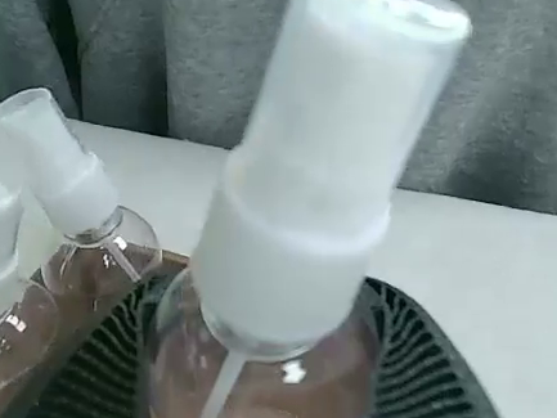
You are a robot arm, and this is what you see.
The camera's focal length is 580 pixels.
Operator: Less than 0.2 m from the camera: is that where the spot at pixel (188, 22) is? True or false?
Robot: false
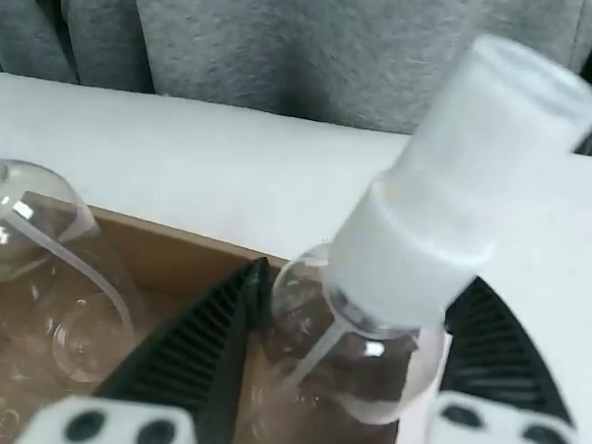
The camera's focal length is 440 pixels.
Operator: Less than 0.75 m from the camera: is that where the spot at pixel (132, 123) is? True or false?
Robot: true
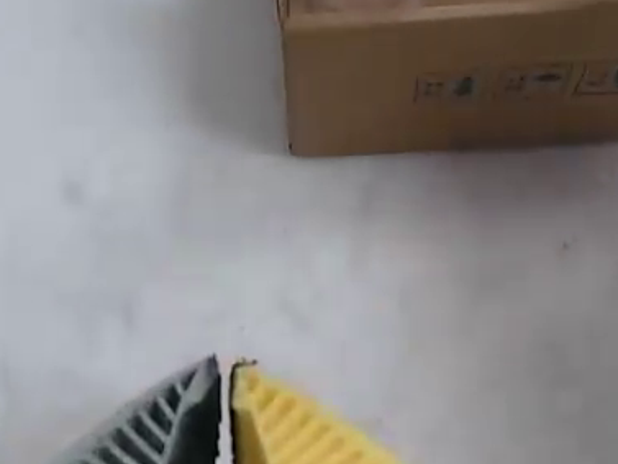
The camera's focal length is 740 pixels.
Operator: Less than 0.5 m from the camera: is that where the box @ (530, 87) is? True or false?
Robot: true
